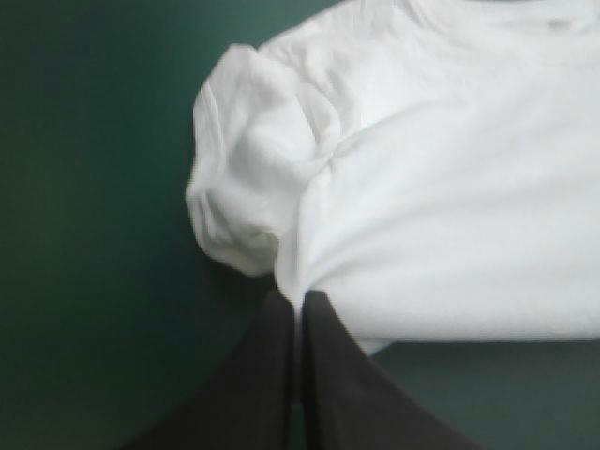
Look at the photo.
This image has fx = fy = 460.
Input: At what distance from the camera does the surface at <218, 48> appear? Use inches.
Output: About 12.0 in from the camera.
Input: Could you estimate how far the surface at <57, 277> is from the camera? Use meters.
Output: About 0.251 m from the camera.
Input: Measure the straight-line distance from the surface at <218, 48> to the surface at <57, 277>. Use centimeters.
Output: approx 17.0 cm
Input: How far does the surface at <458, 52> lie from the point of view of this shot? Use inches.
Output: Roughly 10.6 in from the viewpoint.
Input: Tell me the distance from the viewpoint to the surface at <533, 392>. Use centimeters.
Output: Approximately 23.4 cm.
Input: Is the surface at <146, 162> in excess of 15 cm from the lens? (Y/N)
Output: Y
